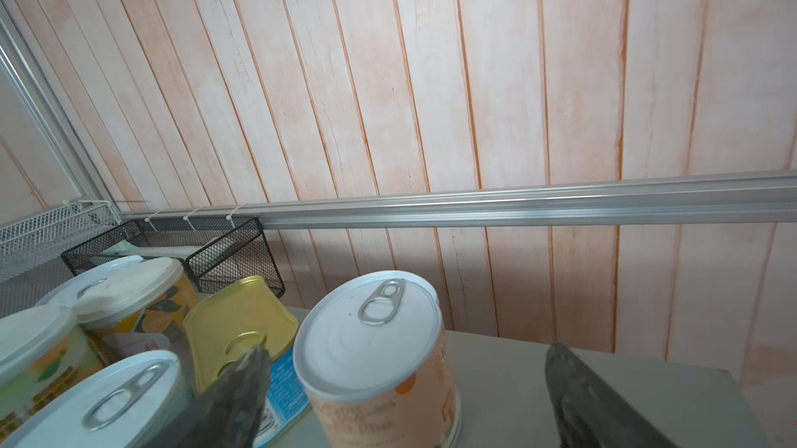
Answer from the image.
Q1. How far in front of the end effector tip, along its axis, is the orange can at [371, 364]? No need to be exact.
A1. Still 0.02 meters.

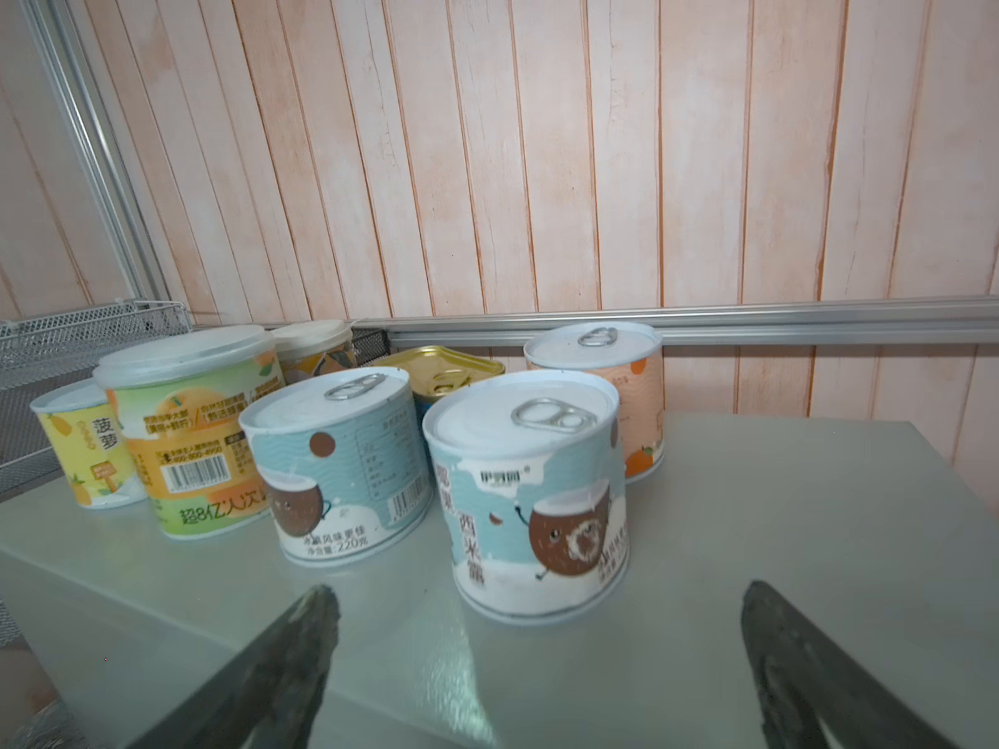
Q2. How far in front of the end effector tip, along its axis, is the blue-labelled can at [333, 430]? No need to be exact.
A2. Still 0.08 meters.

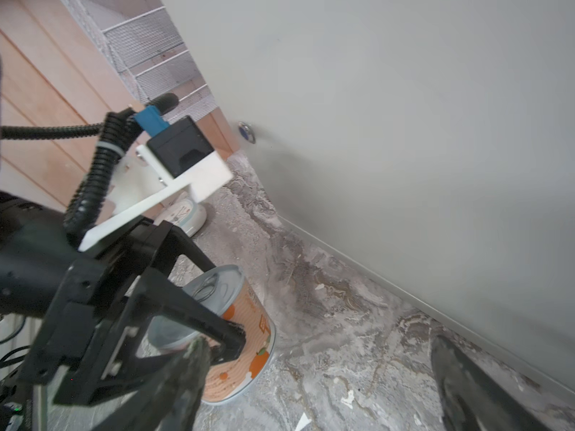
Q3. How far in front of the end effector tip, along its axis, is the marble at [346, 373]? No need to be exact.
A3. Still 0.09 meters.

